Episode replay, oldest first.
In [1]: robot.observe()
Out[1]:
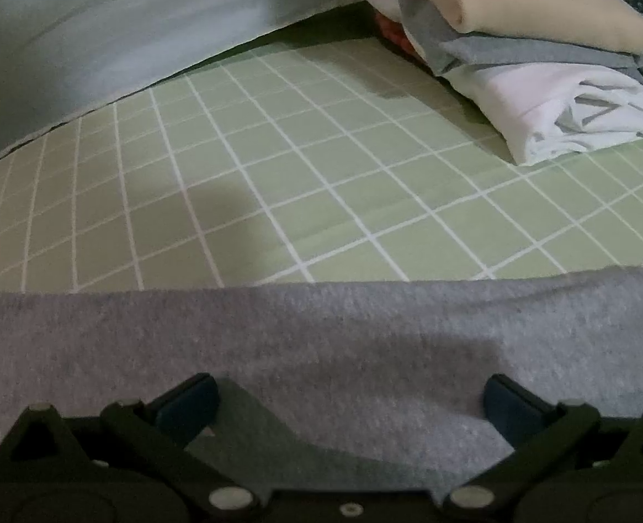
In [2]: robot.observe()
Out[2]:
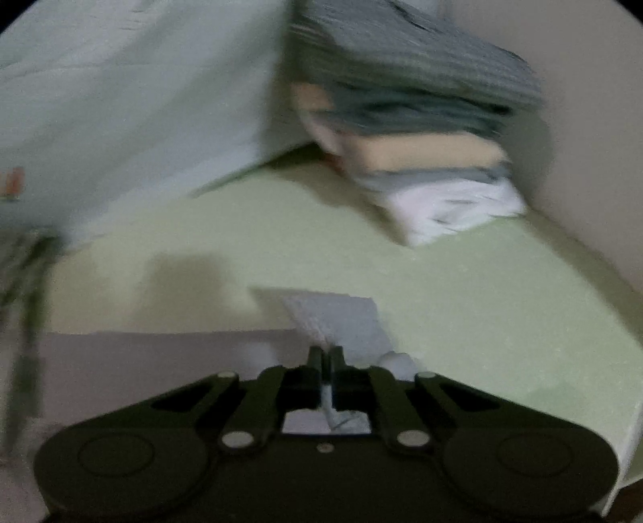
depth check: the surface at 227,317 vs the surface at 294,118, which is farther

The surface at 294,118

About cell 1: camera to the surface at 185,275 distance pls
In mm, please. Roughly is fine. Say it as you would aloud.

One hundred ninety-three millimetres

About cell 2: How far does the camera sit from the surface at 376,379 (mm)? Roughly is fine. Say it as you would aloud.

Eighty-six millimetres

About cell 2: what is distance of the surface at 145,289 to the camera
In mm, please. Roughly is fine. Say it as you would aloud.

Two hundred seventy-six millimetres

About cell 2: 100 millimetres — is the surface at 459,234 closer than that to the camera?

No

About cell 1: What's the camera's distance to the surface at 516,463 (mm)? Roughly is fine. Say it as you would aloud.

Fifty-nine millimetres

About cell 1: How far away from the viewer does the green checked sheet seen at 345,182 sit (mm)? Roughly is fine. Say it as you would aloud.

Two hundred thirty-two millimetres

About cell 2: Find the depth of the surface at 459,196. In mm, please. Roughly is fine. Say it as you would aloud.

Three hundred seventeen millimetres

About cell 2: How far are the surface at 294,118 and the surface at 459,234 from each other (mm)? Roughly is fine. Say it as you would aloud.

Three hundred ten millimetres

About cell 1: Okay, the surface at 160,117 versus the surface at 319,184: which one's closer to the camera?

The surface at 319,184

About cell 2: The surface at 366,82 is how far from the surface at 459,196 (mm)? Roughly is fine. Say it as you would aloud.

One hundred seventy-two millimetres

